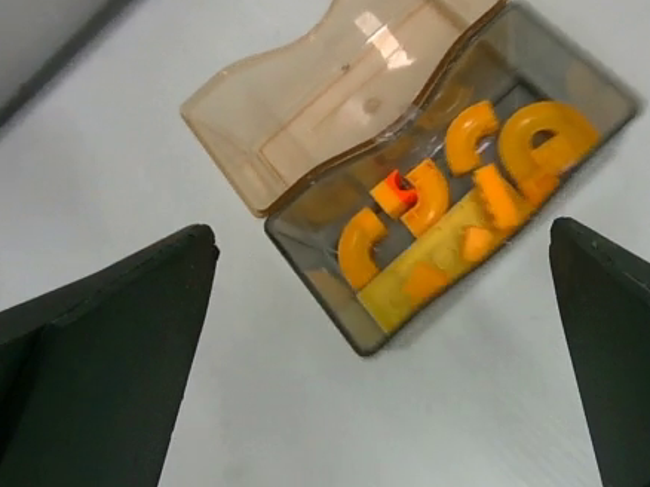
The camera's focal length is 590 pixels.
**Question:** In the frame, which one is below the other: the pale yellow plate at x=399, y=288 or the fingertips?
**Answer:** the pale yellow plate at x=399, y=288

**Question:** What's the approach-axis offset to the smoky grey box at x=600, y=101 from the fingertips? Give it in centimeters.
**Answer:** ~11.2cm

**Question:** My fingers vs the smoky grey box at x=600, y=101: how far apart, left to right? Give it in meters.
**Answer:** right 0.097m

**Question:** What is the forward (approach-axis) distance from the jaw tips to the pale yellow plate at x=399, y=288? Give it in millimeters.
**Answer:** ~57mm

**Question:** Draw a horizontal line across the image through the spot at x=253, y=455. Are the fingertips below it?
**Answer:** no

